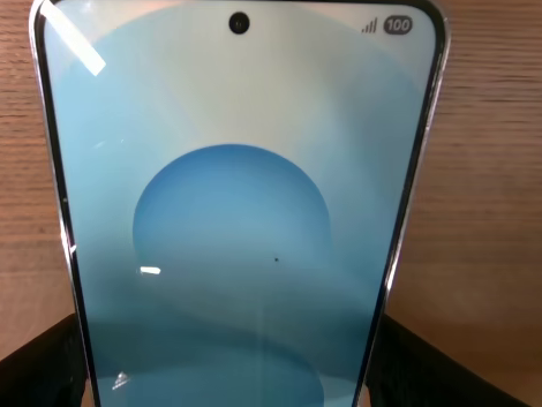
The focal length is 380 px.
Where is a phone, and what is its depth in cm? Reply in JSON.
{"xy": [239, 103], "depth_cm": 6.9}
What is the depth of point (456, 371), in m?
0.064
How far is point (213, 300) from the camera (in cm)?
8.3
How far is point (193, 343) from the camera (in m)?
0.087
